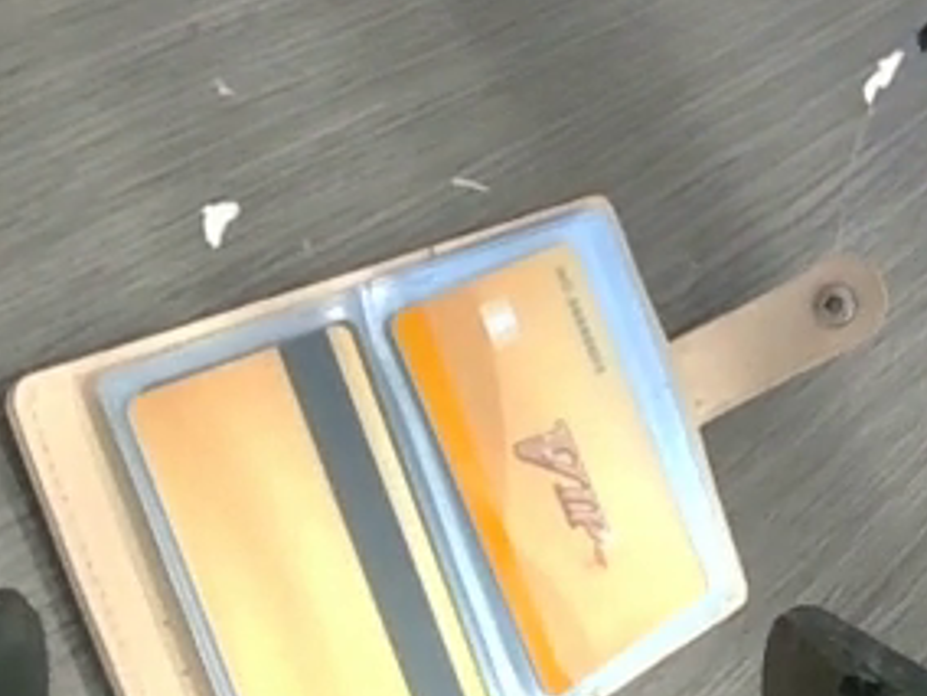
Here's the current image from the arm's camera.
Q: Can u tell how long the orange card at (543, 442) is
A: 85mm.
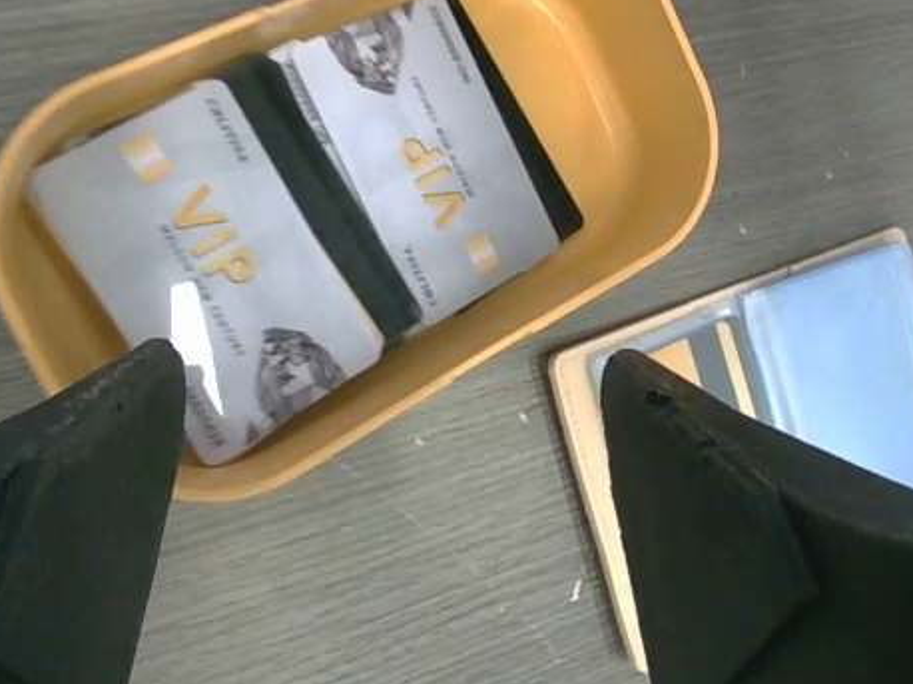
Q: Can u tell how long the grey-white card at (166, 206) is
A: 84mm.
